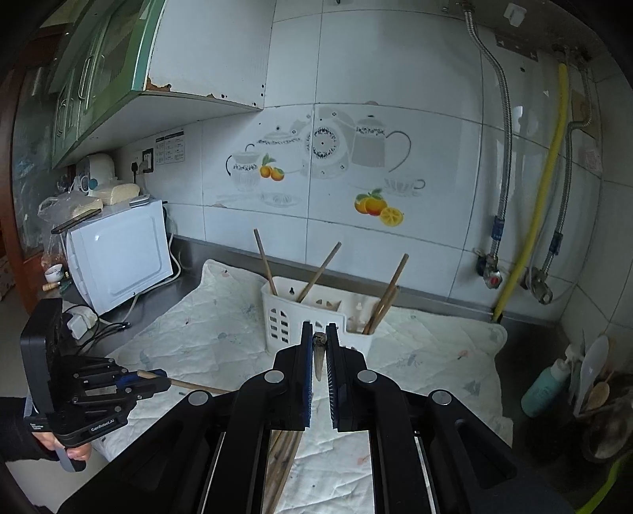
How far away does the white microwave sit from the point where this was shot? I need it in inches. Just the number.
19.1
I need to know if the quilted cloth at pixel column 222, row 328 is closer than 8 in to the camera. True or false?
false
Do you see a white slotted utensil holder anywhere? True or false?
true
